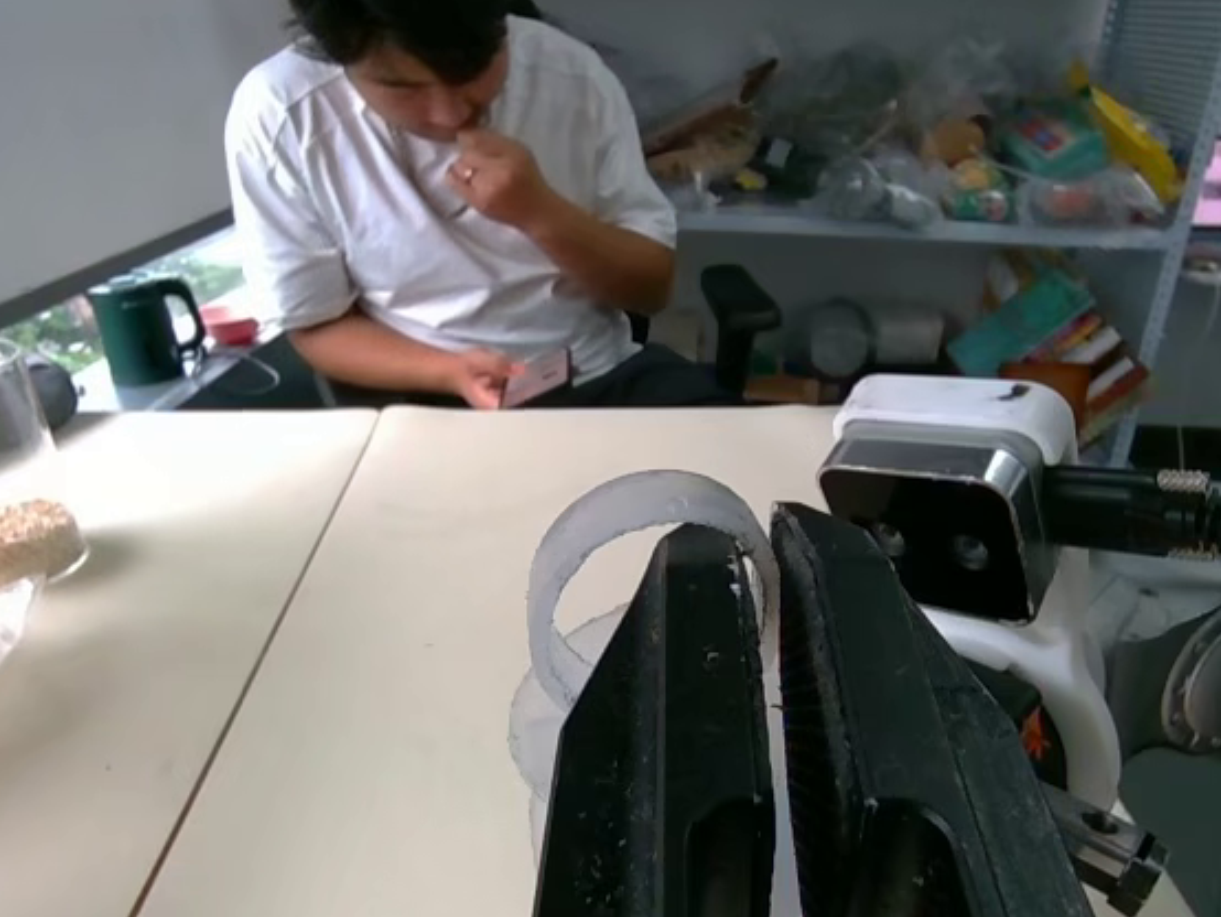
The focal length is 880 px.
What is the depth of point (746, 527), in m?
0.09
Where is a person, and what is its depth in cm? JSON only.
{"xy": [435, 184], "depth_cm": 97.0}
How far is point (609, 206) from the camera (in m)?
1.07
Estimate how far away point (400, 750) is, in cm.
38.0
